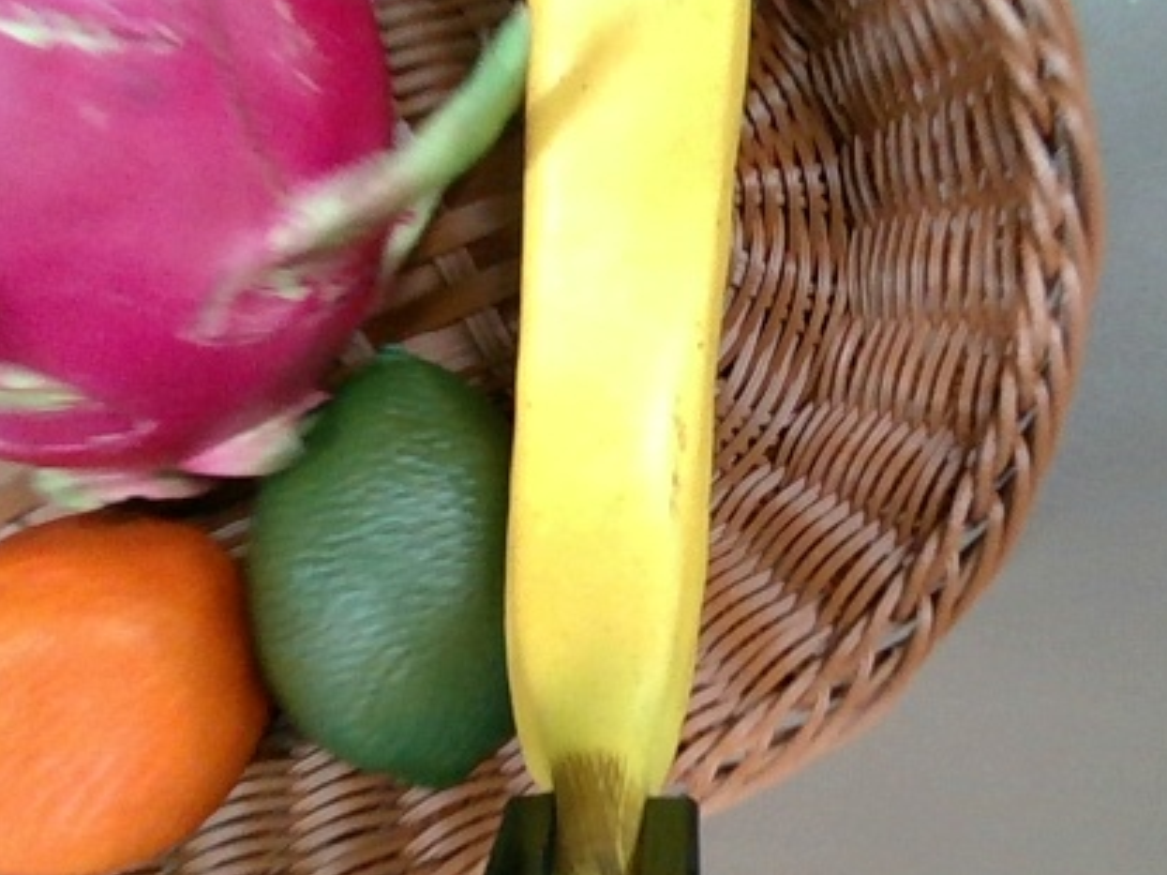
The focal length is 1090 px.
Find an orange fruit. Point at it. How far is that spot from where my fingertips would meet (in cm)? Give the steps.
Where the fingertips would meet: at (601, 856), depth ≈ 16.4 cm
Orange fruit: at (63, 707), depth ≈ 19.2 cm
Forward = object depth - fingertip depth = 19.2 - 16.4 = 2.8 cm
Right of the fingertips ≈ -9.8 cm
Down from the fingertips ≈ -1.6 cm
Straight-line distance = √(forward² + right² + down²) = √(2.8² + (-9.8)² + (-1.6)²) = 10.3 cm
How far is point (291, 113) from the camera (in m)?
0.159
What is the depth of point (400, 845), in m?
0.228
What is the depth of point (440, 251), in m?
0.247
